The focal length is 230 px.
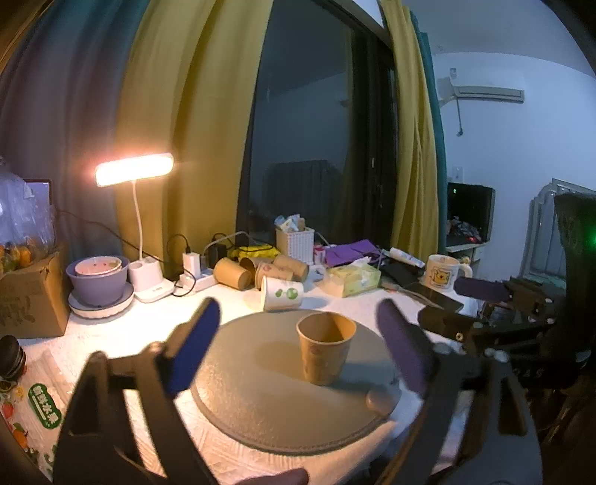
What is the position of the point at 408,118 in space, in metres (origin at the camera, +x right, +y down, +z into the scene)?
(0.620, -0.681, 1.021)

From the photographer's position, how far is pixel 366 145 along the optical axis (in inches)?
46.62

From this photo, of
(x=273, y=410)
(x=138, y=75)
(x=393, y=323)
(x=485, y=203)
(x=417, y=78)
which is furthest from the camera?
(x=485, y=203)

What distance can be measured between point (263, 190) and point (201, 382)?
2.193 ft

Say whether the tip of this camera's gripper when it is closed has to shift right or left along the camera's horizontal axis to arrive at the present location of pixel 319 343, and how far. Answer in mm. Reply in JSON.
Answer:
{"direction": "right", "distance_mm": 25}

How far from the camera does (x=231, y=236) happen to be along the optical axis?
661mm

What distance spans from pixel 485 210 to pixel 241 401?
1.95 meters

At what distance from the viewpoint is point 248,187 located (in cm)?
72.0

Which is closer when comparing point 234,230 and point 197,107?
point 197,107

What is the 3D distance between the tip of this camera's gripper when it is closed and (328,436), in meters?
0.19

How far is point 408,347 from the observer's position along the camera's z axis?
0.07m

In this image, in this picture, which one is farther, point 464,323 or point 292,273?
point 292,273

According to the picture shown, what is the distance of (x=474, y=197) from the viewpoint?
141.9cm

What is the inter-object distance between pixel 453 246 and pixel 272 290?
47.89 inches

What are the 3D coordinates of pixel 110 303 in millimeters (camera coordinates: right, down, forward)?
(-383, 127, 340)

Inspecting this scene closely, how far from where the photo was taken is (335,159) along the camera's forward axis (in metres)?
1.13

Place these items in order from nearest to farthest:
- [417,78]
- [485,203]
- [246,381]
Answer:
[246,381], [417,78], [485,203]

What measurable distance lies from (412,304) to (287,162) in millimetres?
678

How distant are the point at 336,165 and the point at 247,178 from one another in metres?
0.61

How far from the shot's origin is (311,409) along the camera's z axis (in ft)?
0.72

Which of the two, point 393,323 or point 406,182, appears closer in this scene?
point 393,323

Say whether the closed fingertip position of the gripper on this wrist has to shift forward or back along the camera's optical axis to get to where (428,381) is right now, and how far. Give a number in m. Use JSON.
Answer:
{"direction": "back", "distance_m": 0.073}

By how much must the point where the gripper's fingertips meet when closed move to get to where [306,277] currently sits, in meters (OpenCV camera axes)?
(0.029, 0.065, 0.491)

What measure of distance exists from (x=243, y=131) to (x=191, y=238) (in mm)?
318

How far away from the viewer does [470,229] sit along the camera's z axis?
139.1cm

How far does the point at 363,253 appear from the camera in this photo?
74.9 cm

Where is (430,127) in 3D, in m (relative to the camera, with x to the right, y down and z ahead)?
(0.792, -0.673, 1.054)
